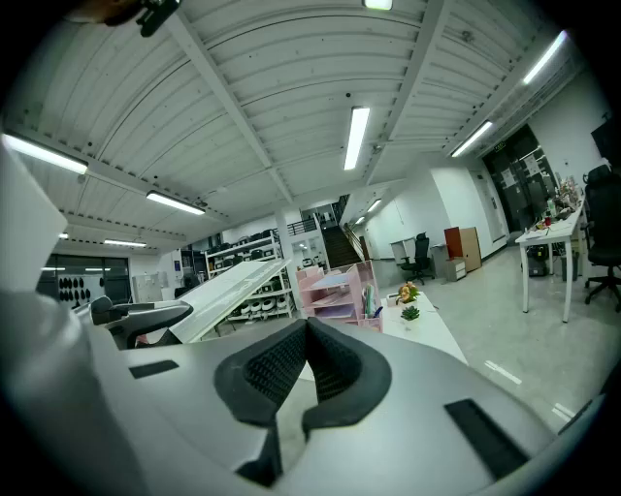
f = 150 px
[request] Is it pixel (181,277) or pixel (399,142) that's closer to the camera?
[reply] pixel (399,142)
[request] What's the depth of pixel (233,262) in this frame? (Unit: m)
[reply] 3.46 metres
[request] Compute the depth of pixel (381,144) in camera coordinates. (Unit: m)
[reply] 1.91 metres
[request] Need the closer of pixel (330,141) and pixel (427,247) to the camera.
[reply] pixel (330,141)
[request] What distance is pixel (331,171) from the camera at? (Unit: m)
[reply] 2.95 metres
